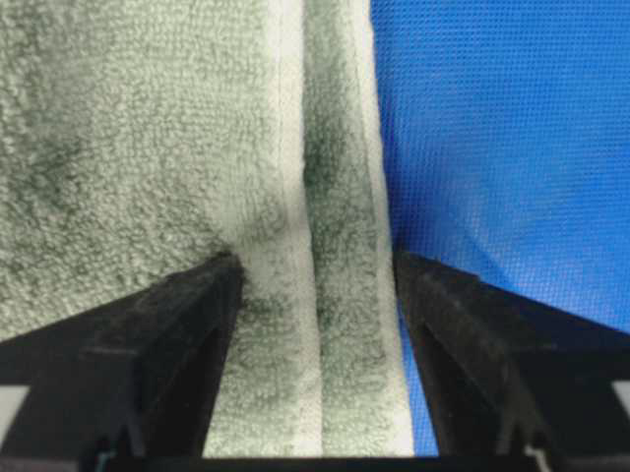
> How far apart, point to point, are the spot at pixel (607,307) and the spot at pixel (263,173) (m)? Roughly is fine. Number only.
0.10
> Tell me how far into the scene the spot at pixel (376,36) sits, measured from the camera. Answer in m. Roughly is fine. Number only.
0.15
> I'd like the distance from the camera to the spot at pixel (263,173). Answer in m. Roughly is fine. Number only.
0.15
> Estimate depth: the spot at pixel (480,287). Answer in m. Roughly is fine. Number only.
0.12
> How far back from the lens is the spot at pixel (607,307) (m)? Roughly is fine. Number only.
0.17
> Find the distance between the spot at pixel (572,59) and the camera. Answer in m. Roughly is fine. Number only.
0.16
